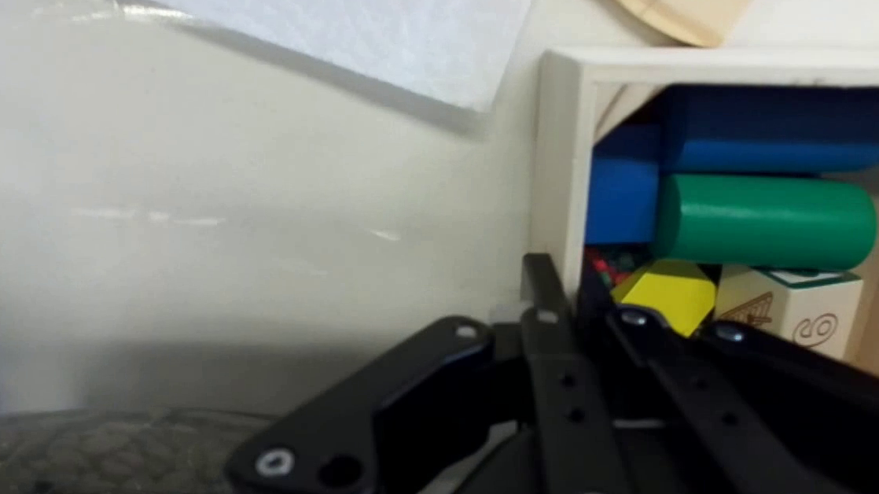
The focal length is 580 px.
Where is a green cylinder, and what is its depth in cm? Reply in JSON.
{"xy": [737, 219], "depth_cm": 16.2}
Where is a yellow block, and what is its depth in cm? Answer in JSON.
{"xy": [671, 288], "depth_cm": 18.4}
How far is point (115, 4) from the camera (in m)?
0.182
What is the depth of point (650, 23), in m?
0.180
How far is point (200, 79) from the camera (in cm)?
19.0
